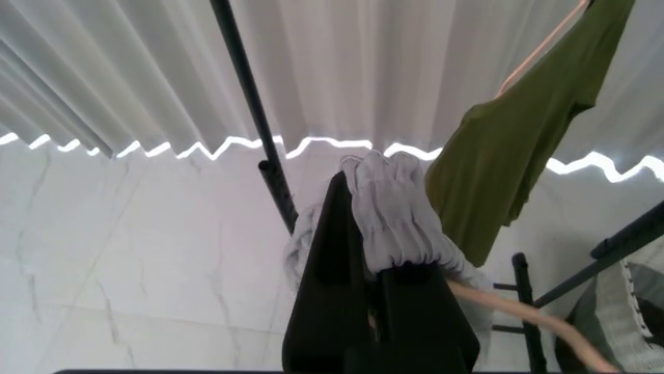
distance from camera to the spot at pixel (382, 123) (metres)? 1.389 m
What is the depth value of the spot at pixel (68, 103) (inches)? 57.3 in
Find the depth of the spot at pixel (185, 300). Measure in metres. 1.280 m
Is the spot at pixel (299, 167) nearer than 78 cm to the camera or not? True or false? False
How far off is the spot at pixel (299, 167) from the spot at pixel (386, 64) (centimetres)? 64.6 cm
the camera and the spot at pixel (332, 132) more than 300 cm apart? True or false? False
